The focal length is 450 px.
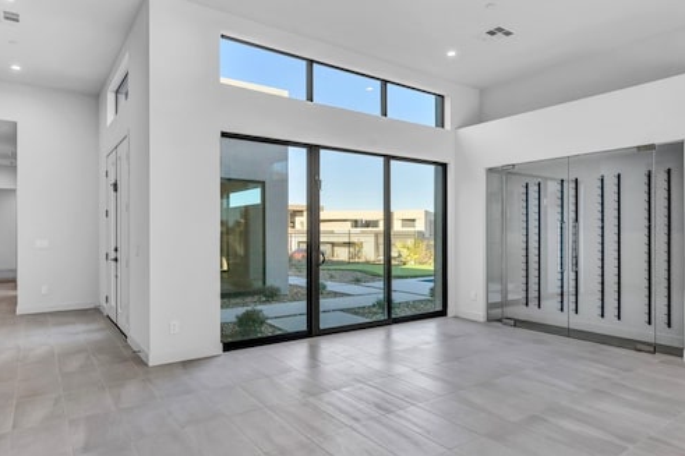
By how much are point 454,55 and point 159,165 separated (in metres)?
3.97

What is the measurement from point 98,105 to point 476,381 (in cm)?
730

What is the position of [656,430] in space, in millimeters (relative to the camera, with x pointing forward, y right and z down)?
(2872, 2033, 1311)

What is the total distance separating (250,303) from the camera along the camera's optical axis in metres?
5.08

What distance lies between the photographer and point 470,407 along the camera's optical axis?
10.7 ft

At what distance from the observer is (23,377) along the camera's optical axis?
13.1ft

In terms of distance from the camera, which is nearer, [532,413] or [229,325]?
[532,413]

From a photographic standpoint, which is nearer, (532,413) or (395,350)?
(532,413)

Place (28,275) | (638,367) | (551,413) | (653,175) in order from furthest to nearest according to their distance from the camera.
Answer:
(28,275)
(653,175)
(638,367)
(551,413)

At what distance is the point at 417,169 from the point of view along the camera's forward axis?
6640 millimetres

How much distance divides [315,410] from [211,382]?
3.63 ft

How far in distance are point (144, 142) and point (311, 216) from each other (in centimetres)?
202

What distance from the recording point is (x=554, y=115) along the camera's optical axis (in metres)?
5.76

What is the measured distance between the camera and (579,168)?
5.68 metres

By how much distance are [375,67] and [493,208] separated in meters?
2.61

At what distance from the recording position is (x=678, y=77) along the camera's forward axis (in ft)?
15.2

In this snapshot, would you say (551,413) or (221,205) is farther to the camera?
(221,205)

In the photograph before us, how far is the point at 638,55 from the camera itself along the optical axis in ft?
18.2

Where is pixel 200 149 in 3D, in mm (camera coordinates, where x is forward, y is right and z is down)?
(4662, -1464, -800)

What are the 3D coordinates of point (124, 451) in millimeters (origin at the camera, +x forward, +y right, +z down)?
(2608, -1278, 1313)

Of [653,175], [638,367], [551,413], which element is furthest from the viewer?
[653,175]

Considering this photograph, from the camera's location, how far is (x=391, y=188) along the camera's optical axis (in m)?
6.30

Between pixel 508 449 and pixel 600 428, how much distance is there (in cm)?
76
